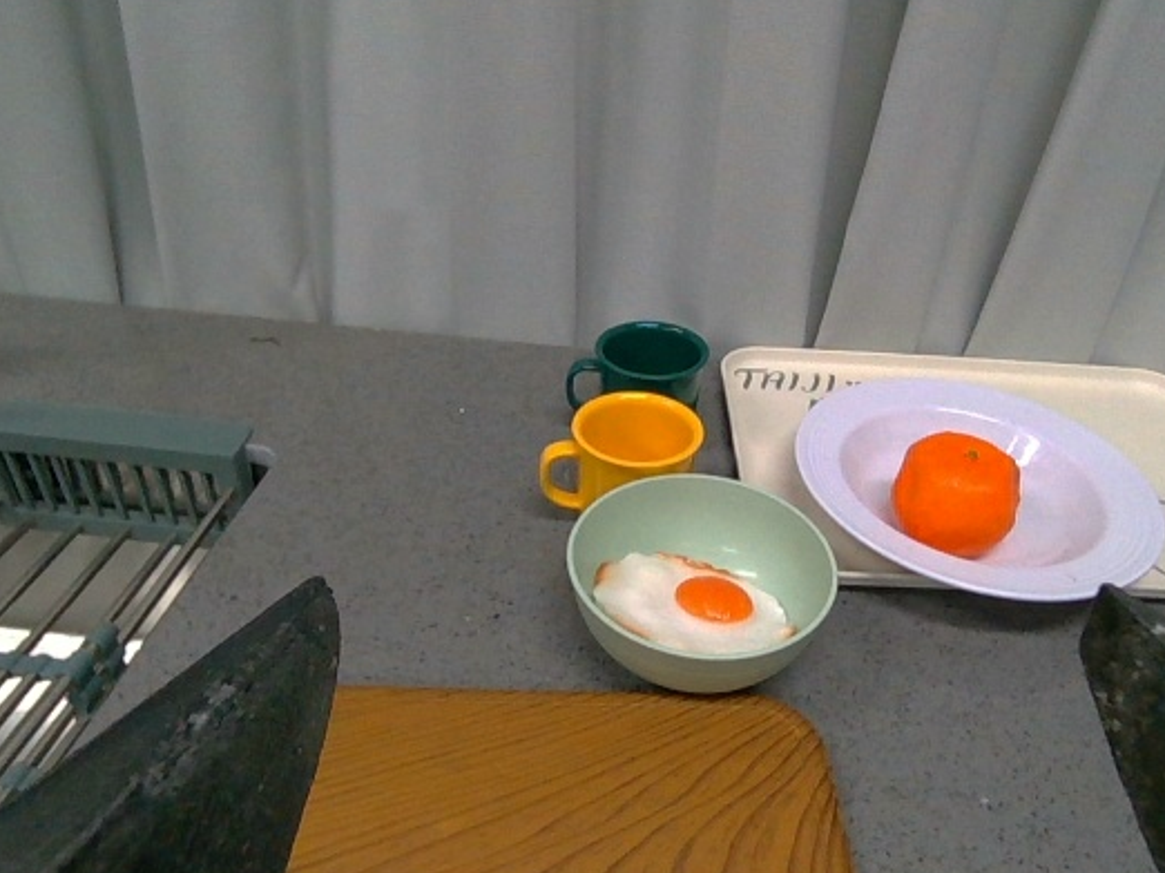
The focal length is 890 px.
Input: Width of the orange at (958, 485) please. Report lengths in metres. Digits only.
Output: 0.070
